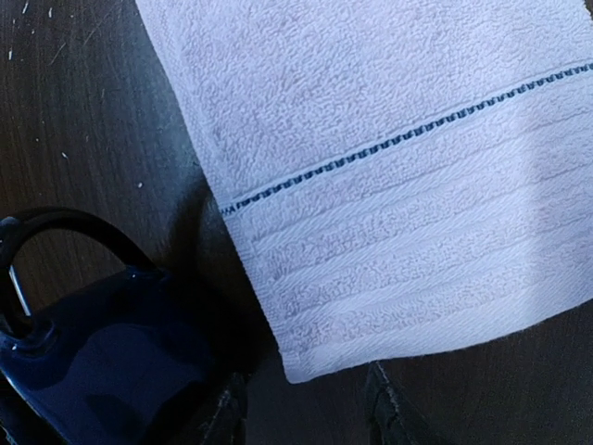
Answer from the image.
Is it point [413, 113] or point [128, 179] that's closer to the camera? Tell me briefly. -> In the comparison between point [413, 113] and point [128, 179], the closer to the camera is point [413, 113].
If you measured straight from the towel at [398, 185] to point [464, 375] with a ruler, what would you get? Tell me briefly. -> Point [464, 375] lies at a distance from the towel at [398, 185] of about 0.085 m.
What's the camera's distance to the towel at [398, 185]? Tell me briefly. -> Looking through the camera, the towel at [398, 185] is about 0.098 m away.
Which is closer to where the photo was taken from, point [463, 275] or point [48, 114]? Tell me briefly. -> Looking at point [463, 275] and point [48, 114], what sits nearer the lens is point [463, 275].
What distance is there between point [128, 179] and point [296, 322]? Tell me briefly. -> The direct distance between point [128, 179] and point [296, 322] works out to 0.093 m.
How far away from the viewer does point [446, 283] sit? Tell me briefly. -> Seen from the camera, point [446, 283] lies at a depth of 0.101 m.
